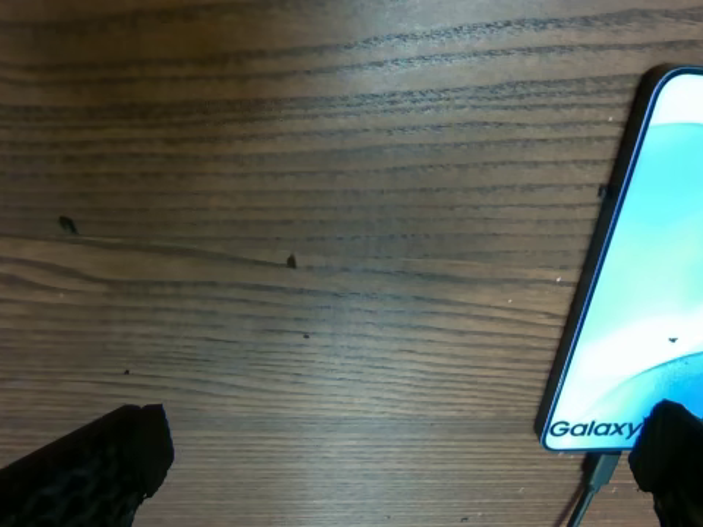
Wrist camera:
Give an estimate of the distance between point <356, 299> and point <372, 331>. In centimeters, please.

I'd say 1.5 cm.

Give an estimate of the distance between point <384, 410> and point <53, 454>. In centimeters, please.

I'd say 13.5 cm.

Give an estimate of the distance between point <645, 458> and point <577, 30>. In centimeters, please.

I'd say 11.6 cm.

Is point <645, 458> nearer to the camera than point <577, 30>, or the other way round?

point <645, 458>

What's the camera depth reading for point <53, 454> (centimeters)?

It's about 7.5 cm away.

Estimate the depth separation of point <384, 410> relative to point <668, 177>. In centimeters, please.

Point <384, 410> sits 4.6 cm further back.

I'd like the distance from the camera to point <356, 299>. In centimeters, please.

It's about 16.9 cm away.

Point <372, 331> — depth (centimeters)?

Looks like 17.6 cm.

